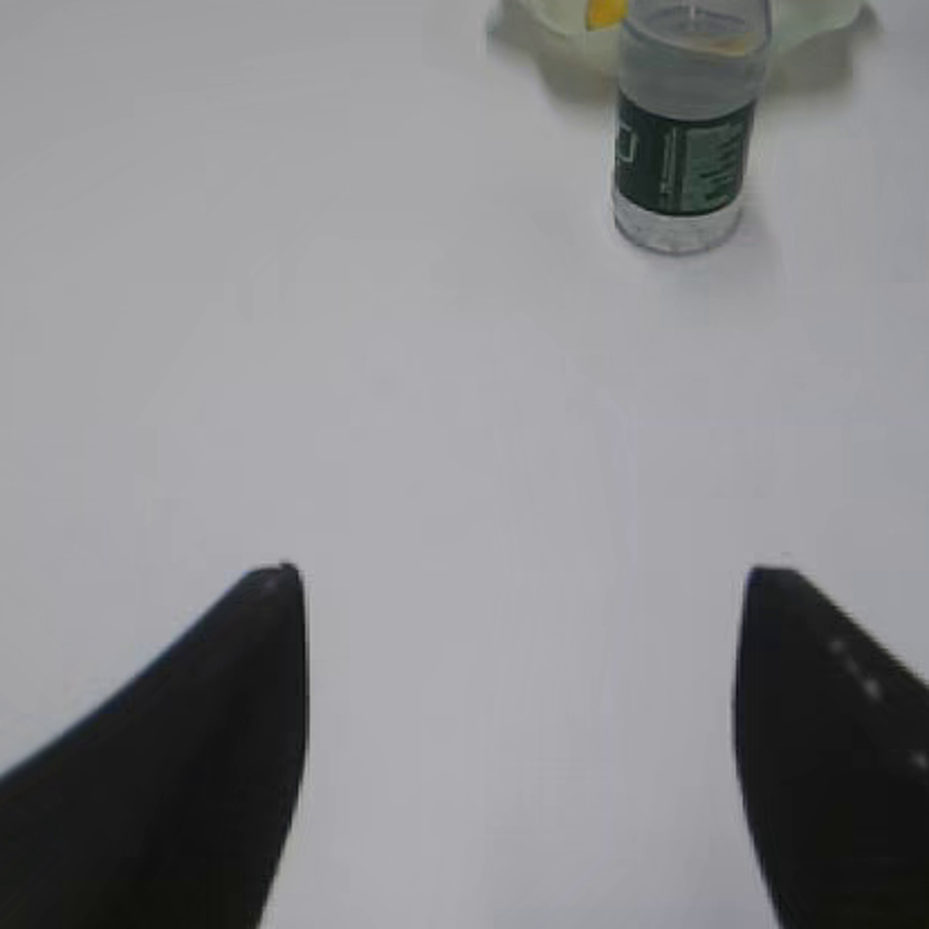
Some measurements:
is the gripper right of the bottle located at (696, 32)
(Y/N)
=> N.
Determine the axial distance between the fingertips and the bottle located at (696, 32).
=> Roughly 13 in ahead of the tips.
